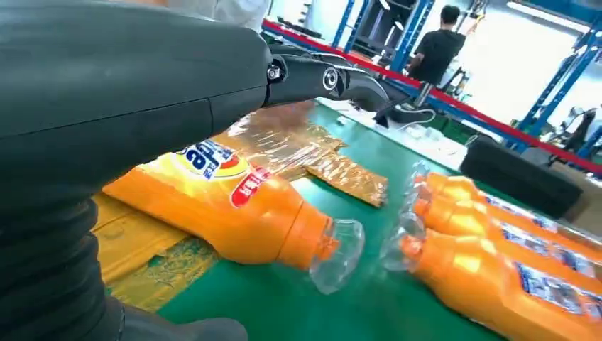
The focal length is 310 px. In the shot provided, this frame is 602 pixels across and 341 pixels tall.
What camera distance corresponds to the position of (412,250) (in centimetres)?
27.5

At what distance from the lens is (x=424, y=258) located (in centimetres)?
27.2

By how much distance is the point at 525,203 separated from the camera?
664mm

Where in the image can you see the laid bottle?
(234, 206)
